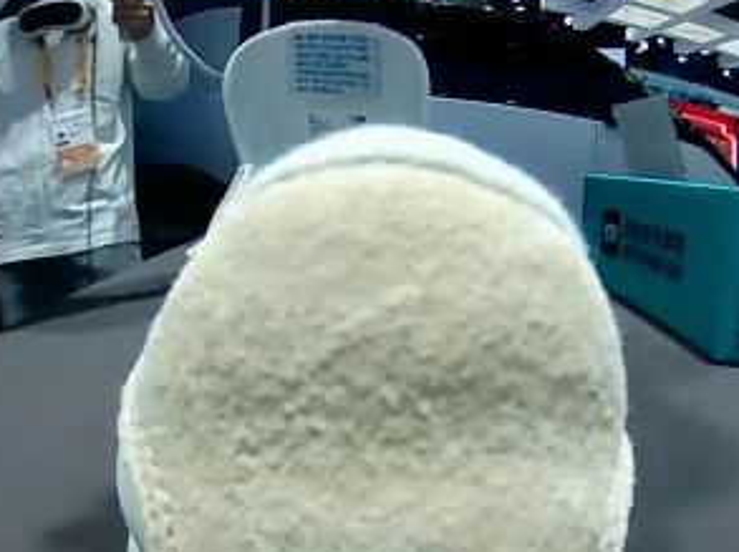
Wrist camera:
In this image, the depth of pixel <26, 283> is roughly 100.1cm.
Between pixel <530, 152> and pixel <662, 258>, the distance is 217.0cm.
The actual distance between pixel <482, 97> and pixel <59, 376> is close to 255.6cm.
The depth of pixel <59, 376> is 30.2cm.
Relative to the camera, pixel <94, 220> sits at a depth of 106.3cm.
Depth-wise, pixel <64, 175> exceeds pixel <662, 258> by 53.4cm.
